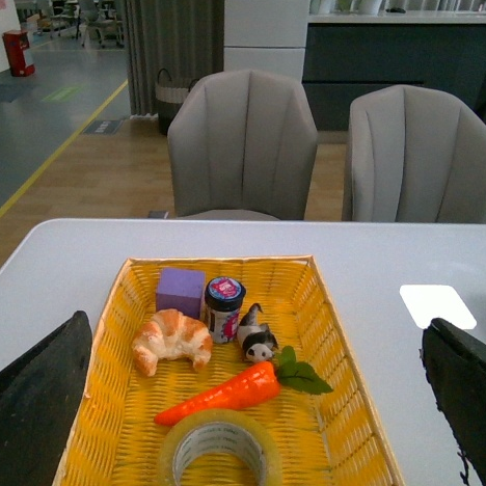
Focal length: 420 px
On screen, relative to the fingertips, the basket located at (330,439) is lower.
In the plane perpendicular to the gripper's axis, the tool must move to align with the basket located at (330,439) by 110 millimetres to the right and 319 millimetres down.
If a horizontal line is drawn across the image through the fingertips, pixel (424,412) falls below it.
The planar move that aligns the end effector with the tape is 14 millimetres to the left and 285 millimetres down.
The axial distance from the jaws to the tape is 173 millimetres.
